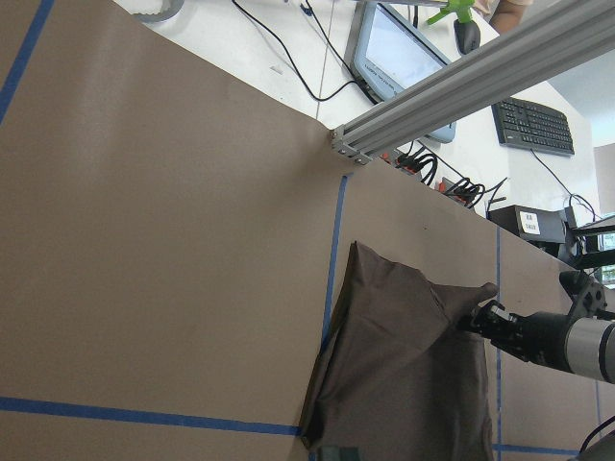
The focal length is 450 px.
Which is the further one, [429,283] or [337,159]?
[429,283]

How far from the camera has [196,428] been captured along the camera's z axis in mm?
447

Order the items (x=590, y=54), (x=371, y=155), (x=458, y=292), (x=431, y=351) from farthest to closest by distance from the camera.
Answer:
(x=458, y=292)
(x=431, y=351)
(x=371, y=155)
(x=590, y=54)

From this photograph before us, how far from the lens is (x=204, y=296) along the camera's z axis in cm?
48.0

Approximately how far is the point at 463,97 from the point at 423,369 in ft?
1.29

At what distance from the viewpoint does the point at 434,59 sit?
1.00 m

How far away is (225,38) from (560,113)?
1.19m

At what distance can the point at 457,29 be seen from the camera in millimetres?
1139

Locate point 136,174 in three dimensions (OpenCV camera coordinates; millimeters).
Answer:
(-177, -61, 463)

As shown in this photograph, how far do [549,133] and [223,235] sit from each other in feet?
3.94

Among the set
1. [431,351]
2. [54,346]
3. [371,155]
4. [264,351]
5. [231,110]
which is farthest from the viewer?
[431,351]

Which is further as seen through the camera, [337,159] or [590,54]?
[337,159]

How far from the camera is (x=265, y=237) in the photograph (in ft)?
1.78

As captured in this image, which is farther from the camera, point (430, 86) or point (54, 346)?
point (430, 86)

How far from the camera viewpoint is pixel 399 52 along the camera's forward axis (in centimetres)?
92.5

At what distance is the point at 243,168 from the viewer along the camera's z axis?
21.44 inches

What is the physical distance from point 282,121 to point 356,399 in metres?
0.38

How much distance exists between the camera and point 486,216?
1.05 m

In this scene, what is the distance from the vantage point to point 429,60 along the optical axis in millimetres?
987

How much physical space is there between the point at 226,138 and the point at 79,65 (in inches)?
6.64

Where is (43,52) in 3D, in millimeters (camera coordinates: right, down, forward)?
(-256, -175, 431)

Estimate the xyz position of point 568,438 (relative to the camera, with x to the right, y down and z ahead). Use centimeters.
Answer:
(51.8, 40.9, 88.4)

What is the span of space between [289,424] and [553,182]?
114.7cm
